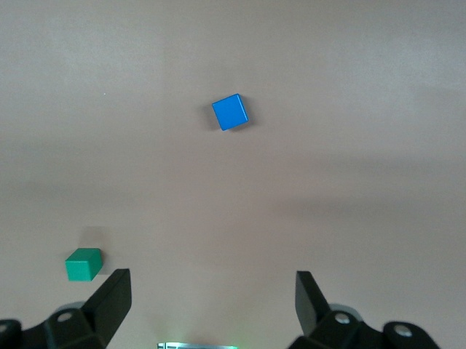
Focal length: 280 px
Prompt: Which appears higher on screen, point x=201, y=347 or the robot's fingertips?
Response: the robot's fingertips

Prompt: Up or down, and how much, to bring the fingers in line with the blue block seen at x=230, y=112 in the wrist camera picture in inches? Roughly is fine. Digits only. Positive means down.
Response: -5

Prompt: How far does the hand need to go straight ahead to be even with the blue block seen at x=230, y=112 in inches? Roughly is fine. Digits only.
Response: 13

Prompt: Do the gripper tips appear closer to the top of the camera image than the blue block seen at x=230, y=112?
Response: no

